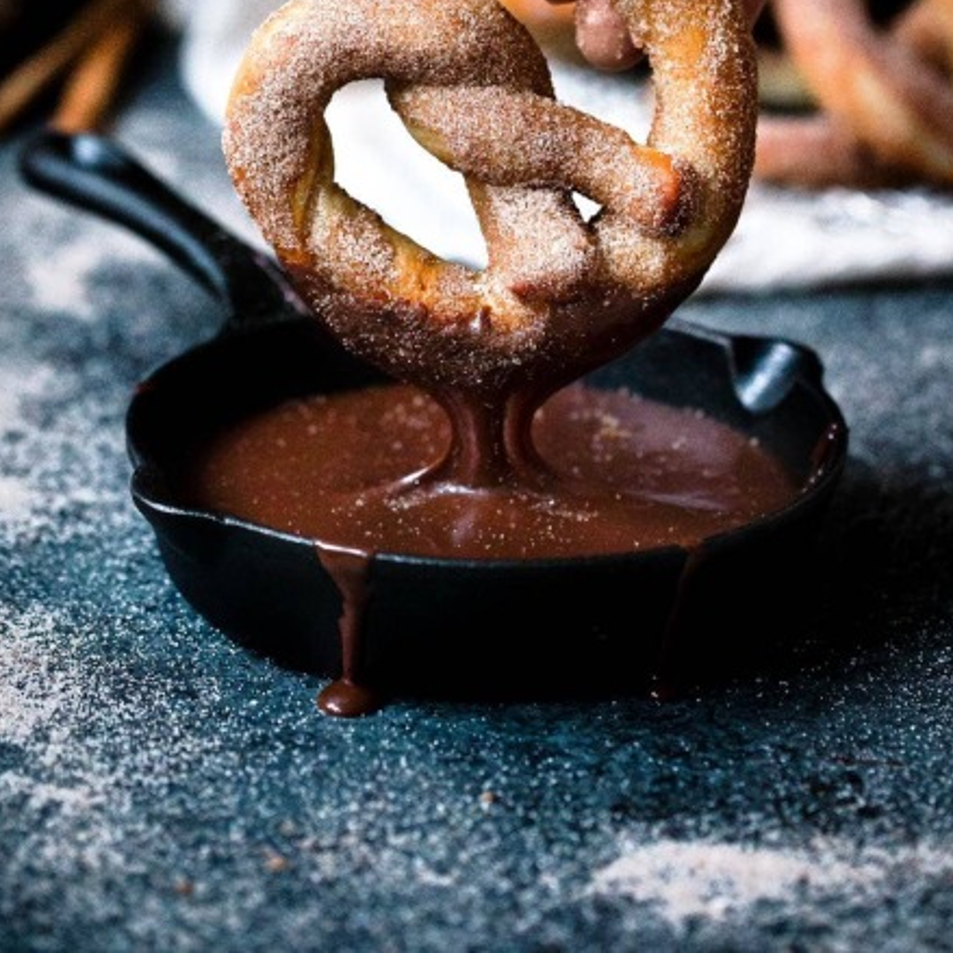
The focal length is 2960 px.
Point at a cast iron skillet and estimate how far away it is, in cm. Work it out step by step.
Location: (443, 593)
Endpoints: (20, 170), (795, 600)
Span in the image = √((795 - 20)² + (600 - 170)²) = 886 px
Actual span ≈ 13.5 cm
Depth = focal length × actual span / span in the image = 2960 × 13.5 / 886 = 45.1 cm
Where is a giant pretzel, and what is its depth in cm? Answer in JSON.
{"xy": [498, 135], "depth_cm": 45.7}
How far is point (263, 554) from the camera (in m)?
0.441
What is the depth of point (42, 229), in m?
0.670
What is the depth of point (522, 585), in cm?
43.0
